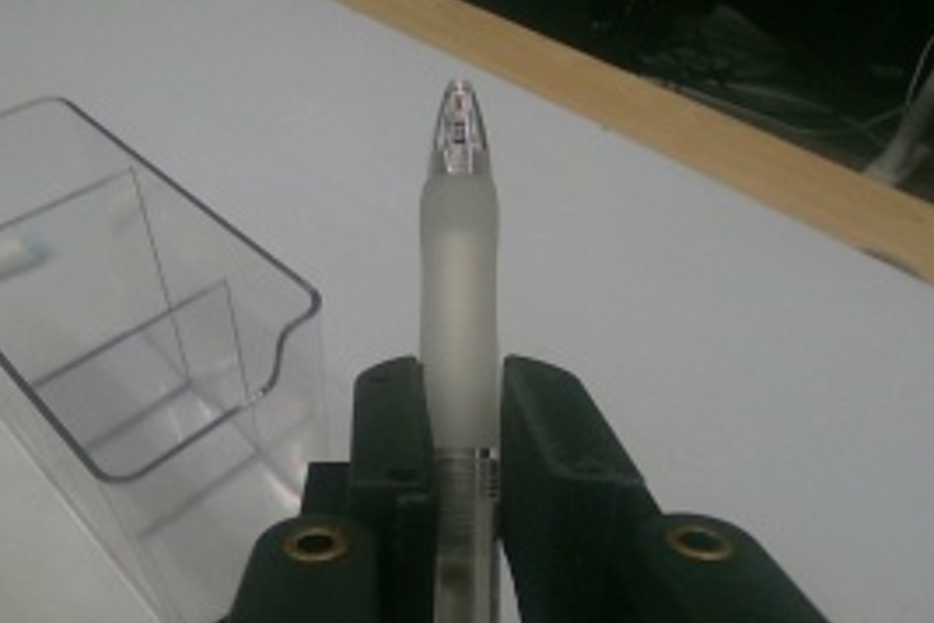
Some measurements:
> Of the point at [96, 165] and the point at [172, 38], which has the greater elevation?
point at [96, 165]
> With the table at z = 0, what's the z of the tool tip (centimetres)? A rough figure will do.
13
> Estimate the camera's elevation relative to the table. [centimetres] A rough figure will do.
22
